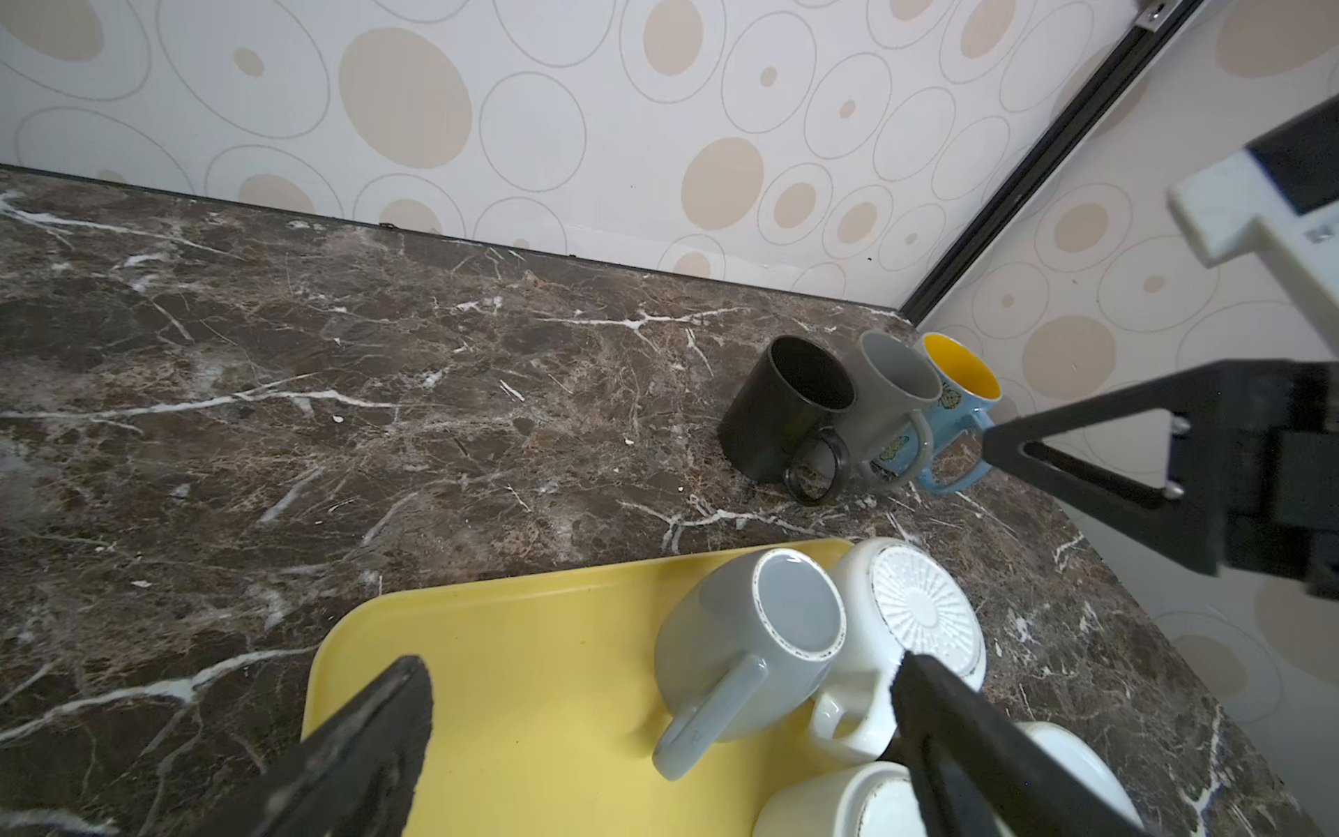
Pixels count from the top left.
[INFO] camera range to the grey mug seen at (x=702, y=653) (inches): 9.6
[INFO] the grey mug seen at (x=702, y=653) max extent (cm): 11.8
